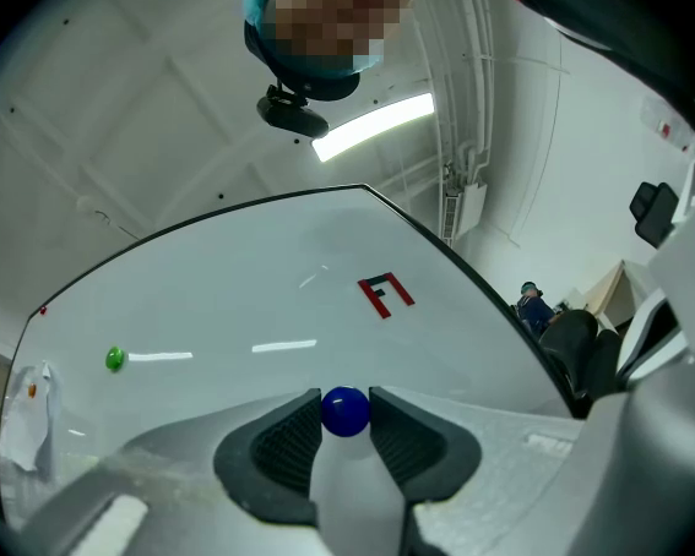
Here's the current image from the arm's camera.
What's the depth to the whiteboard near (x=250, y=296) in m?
About 0.195m
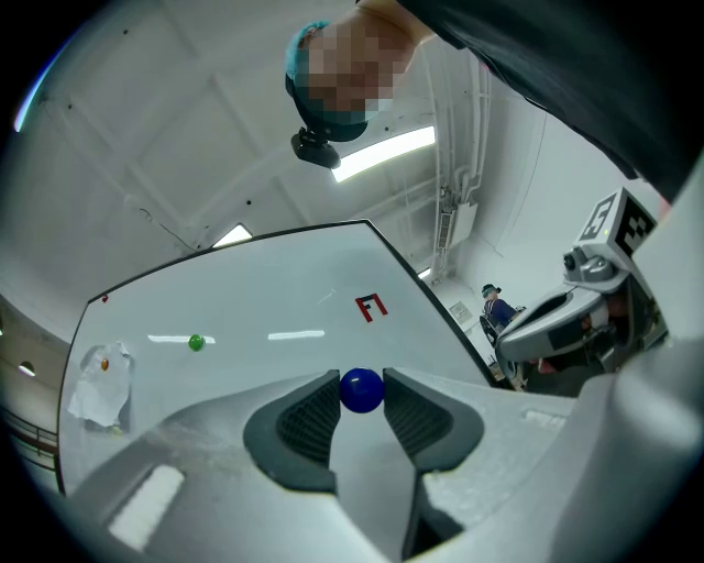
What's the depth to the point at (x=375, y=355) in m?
About 0.260m
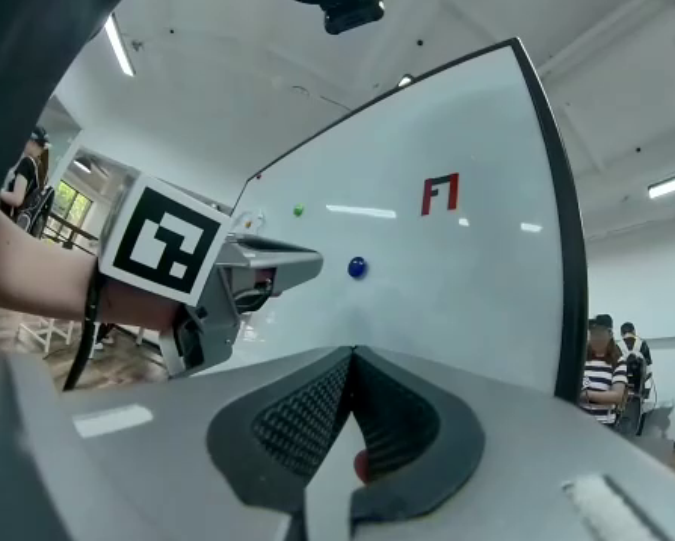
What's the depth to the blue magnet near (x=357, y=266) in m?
About 0.315m
